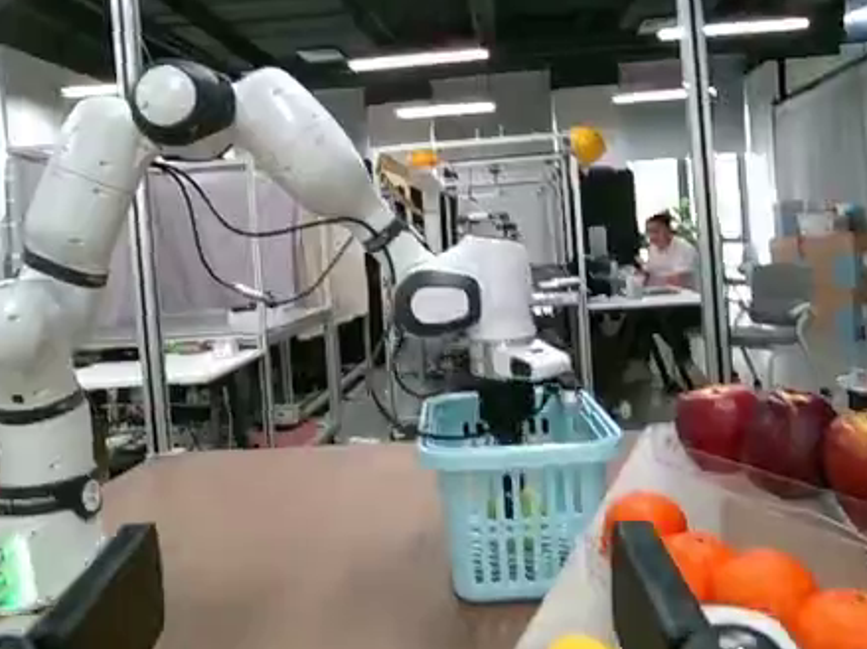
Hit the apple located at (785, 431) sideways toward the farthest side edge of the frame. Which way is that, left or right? left
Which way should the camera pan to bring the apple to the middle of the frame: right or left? right
